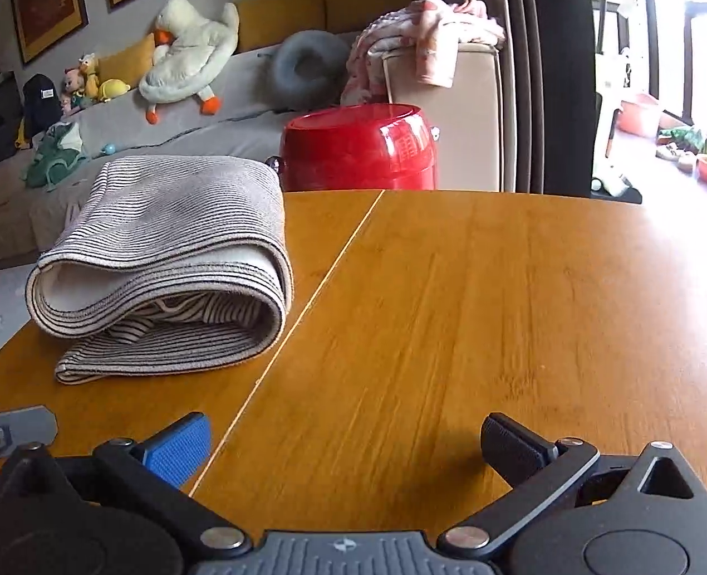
In terms of distance to the camera, between the red tub near (358, 146) and the point at (641, 34) the larger belongs to the point at (641, 34).
The point at (609, 187) is at a depth of 148.2 centimeters.
Straight-line distance, the red tub near (358, 146) to the point at (152, 126): 144.8 centimeters.
The camera's distance to the point at (152, 126) comes out to 158.8 centimeters.
